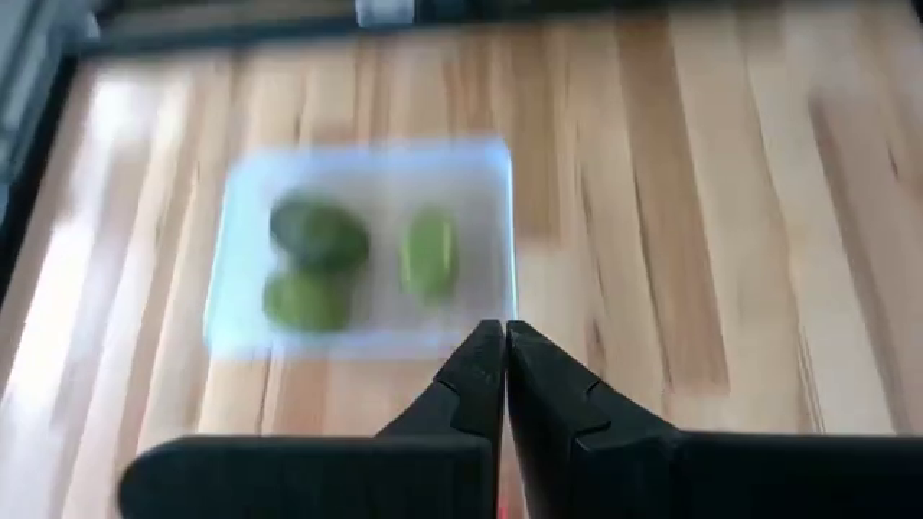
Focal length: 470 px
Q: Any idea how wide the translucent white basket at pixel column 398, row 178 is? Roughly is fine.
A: Roughly 23 centimetres.
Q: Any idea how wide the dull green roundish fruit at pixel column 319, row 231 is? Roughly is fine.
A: Roughly 7 centimetres.
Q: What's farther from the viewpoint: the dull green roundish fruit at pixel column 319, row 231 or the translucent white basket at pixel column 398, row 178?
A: The translucent white basket is more distant.
